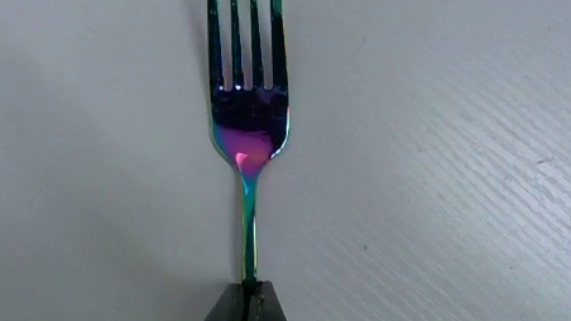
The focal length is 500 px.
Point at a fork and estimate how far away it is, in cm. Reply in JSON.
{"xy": [248, 116], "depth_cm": 14.5}
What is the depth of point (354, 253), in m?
0.148
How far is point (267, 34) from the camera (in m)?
0.146
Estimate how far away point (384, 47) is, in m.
0.145
